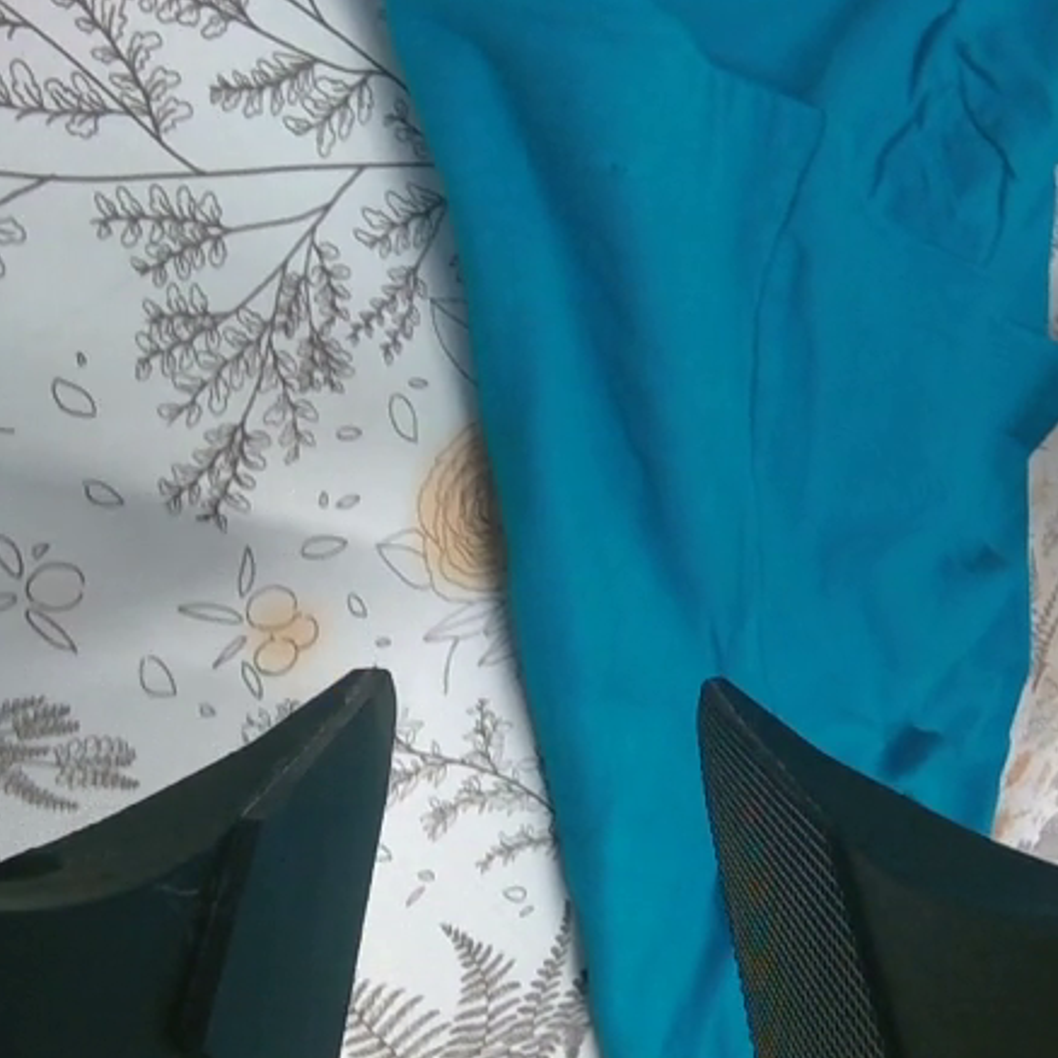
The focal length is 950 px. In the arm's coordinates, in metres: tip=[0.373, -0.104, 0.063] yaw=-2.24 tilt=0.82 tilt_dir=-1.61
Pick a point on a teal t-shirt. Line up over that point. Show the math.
Teal t-shirt: pixel (754, 216)
Going straight down, the gripper lands at: (373, 593)
Gap right in the picture ≈ 0.095 m
Gap up in the picture ≈ 0.065 m
Picture right, in the arm's axes = (cos(yaw), sin(yaw)) = (cos(-2.24), sin(-2.24)) = (-0.620, -0.784)
Picture up, in the arm's axes = (-sin(yaw), cos(yaw)) = (0.784, -0.620)
Move = gap right × picture right + gap up × picture up = 0.095 × (-0.620, -0.784) + 0.065 × (0.784, -0.620) = (-0.008, -0.115) m
New position = tip + move = (0.373, -0.104) + (-0.008, -0.115) = (0.365, -0.219) m
Length of the move = √((-0.008)² + (-0.115)²) = 0.115 m
Lined up to begin with (within 0.02 m)? 0.115 ≥ 0.02, so no
